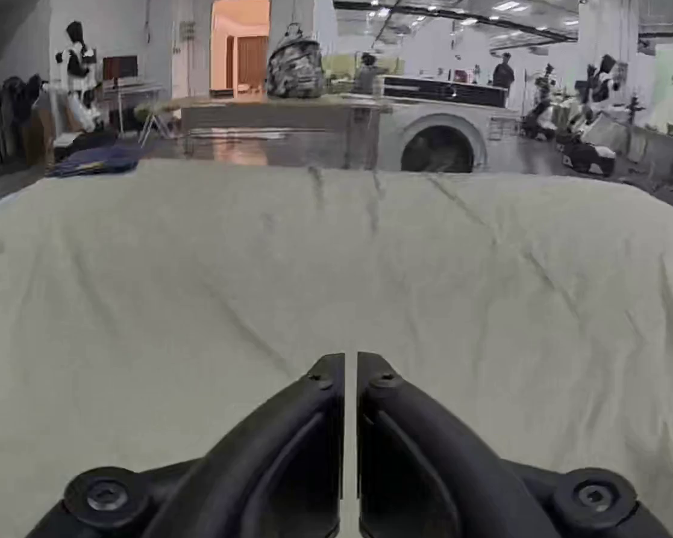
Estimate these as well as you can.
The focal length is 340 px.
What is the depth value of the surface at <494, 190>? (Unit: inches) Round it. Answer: 31 inches.
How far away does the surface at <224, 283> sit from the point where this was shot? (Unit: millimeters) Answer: 430 millimeters.
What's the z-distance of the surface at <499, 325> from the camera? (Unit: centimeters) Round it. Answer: 38 centimeters.
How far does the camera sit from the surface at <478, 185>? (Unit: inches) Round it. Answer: 33 inches.
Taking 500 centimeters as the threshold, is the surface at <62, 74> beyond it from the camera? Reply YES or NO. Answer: NO.
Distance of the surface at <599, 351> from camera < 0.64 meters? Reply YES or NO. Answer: YES.
